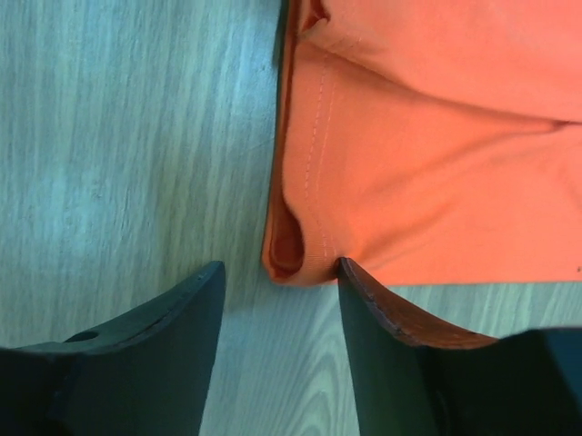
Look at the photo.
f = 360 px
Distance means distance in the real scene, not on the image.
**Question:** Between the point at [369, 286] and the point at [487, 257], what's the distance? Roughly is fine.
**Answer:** ~12 cm

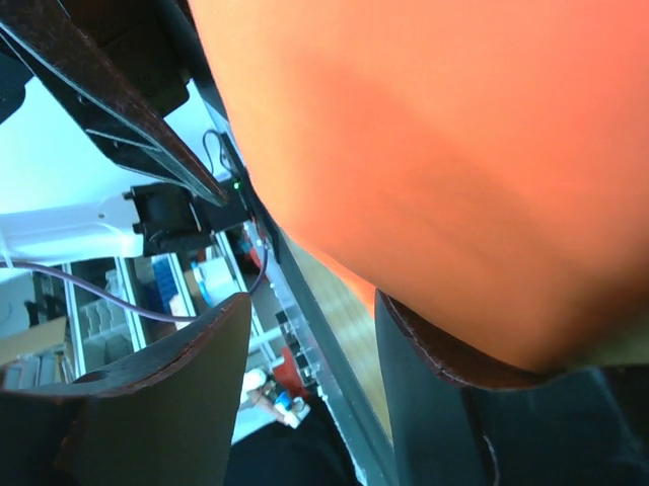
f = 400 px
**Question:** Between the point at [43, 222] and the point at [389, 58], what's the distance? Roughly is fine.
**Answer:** ~47 cm

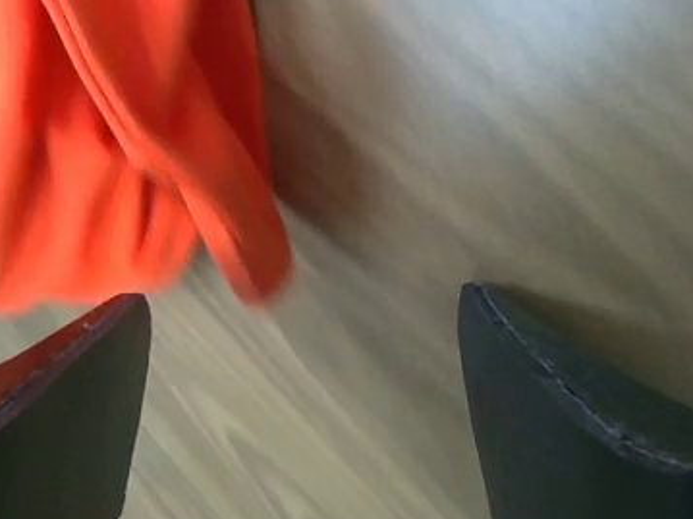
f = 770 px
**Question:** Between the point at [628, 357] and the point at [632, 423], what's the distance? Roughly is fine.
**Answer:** ~6 cm

